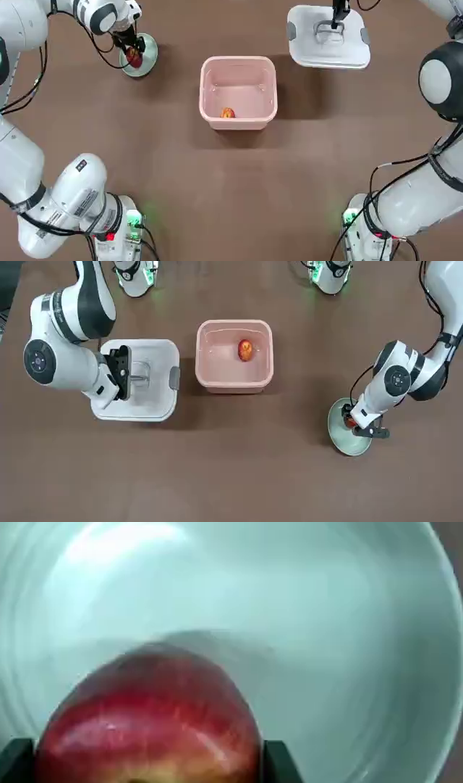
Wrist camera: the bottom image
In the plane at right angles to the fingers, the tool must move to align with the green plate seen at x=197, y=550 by 17 millimetres to the right and 68 millimetres up.
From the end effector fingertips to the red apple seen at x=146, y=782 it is 32 millimetres.
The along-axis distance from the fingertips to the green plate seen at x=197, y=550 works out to 37 millimetres.
